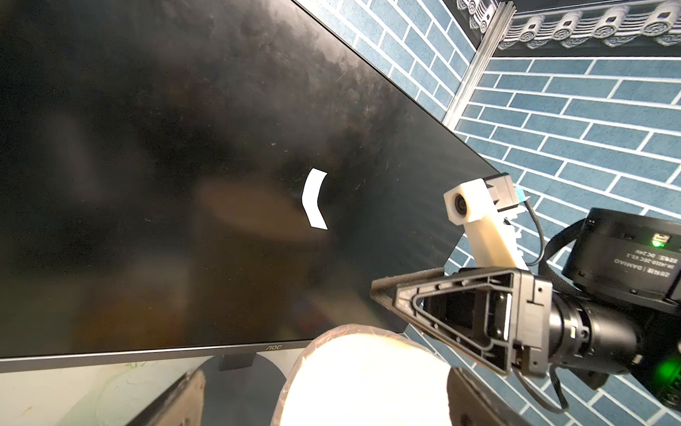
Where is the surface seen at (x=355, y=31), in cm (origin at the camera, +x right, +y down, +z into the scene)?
(2.9, -34.9, 54.7)

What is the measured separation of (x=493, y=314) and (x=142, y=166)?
278 millimetres

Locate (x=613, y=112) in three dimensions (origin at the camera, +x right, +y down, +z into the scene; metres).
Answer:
(0.554, -0.190, 0.565)

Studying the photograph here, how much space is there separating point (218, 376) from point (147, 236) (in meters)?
0.35

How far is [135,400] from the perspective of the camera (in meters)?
0.36

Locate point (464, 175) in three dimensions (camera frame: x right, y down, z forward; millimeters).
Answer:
(189, -52, 405)

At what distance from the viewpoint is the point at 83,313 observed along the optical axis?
0.21 m

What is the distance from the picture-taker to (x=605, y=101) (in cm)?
57.6

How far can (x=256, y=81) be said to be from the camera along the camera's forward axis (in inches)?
8.40

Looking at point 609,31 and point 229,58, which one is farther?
point 609,31

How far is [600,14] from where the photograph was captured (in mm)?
605

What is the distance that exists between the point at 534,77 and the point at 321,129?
68.9 centimetres

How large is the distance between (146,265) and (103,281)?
0.04 m

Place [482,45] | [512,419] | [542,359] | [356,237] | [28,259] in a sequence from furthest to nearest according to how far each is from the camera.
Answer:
[482,45] → [356,237] → [28,259] → [542,359] → [512,419]

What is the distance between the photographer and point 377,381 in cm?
26.5

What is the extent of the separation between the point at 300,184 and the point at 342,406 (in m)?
0.23

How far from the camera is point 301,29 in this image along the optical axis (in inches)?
8.46

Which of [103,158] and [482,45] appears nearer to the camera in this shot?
[103,158]

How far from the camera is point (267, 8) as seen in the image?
198 mm

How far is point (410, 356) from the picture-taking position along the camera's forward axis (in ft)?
0.87

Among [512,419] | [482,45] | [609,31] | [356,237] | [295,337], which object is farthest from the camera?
[482,45]

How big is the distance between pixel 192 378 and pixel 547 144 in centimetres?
79.8

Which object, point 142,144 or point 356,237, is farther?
point 356,237
